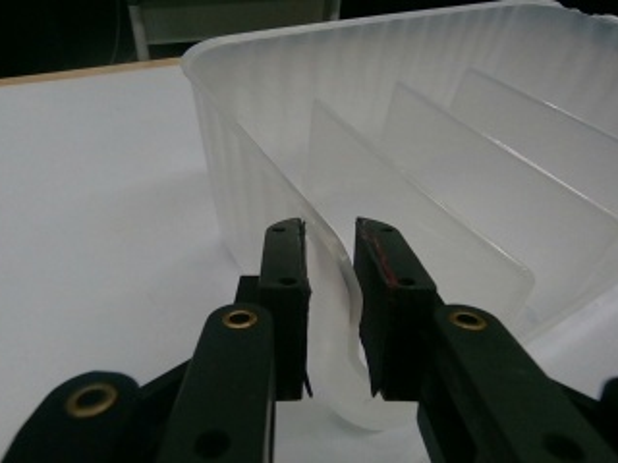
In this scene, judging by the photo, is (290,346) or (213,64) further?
(213,64)

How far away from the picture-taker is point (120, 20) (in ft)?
4.765

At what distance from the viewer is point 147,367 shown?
0.163 metres

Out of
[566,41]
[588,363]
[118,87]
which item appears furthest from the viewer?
[118,87]

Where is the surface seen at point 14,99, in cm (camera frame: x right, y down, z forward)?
(-22.4, -10.1, 30.6)

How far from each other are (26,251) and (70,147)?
0.094 meters

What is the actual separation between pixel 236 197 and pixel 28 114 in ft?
0.753

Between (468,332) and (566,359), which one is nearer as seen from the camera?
(468,332)

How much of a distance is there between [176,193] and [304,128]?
0.279 ft

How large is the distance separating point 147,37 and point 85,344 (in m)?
1.598

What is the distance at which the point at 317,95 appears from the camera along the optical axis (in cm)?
20.8

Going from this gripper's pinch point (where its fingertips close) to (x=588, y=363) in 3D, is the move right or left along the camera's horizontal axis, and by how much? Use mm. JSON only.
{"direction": "right", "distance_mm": 115}

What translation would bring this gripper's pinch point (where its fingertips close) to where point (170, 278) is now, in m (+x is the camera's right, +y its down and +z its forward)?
(-0.070, 0.015, 0.082)

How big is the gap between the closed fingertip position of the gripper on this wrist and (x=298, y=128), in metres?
0.114

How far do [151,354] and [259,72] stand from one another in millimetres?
128

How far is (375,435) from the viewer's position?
0.501 feet

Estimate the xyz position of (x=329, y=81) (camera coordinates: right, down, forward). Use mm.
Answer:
(10, -74, 207)

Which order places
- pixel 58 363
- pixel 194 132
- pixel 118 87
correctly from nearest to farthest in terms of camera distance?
pixel 58 363
pixel 194 132
pixel 118 87

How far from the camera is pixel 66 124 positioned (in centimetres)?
28.5

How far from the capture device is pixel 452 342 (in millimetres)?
64

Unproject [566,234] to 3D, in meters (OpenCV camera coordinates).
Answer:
(0.101, 0.001, 0.168)

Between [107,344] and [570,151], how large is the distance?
0.226 m

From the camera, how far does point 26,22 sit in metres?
1.265

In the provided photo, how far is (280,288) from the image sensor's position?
74 millimetres

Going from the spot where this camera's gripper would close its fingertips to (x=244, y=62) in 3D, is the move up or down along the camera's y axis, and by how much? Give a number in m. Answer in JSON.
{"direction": "up", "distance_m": 0.079}

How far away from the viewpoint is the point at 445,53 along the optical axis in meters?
0.236

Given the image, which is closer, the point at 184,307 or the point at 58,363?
the point at 58,363
